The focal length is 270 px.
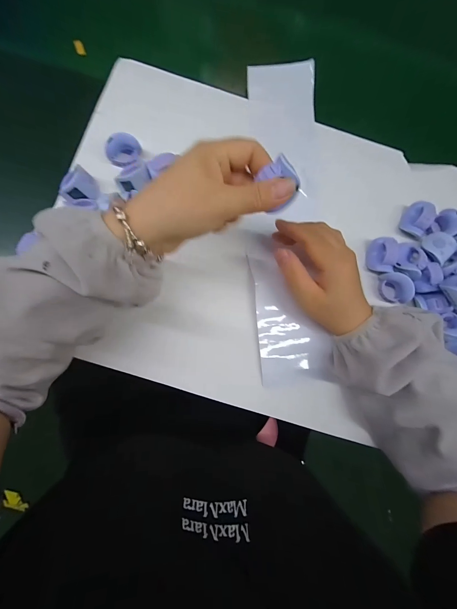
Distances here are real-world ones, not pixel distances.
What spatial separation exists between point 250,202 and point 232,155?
3.9 centimetres

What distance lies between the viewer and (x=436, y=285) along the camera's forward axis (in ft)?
0.991

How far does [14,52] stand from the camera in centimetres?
48.7

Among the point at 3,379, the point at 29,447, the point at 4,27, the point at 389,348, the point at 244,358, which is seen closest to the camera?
the point at 3,379

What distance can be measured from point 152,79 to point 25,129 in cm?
39.7

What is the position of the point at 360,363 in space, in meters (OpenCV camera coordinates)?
(0.128, 0.057, 0.257)

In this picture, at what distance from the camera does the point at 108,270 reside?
0.183m

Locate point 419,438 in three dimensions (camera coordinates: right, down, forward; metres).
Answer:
(0.182, 0.128, 0.254)

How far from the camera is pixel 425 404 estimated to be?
244 mm

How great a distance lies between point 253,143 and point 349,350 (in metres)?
0.208

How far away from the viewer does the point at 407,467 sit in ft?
0.877

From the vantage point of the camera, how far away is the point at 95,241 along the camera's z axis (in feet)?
0.593

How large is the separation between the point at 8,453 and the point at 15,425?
15.9 centimetres

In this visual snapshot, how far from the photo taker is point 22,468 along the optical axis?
334 millimetres

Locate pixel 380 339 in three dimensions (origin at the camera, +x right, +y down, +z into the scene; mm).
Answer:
(146, 33, 255)

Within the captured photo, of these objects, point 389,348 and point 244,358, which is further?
point 244,358

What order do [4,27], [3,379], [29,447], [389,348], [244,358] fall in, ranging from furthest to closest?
1. [4,27]
2. [29,447]
3. [244,358]
4. [389,348]
5. [3,379]

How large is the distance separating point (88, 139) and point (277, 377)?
0.364 m

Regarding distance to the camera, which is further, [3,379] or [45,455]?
[45,455]

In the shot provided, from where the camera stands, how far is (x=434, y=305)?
302 mm

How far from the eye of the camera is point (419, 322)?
25.4 centimetres

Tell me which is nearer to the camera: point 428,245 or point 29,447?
point 428,245

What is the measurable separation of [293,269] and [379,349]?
110 millimetres
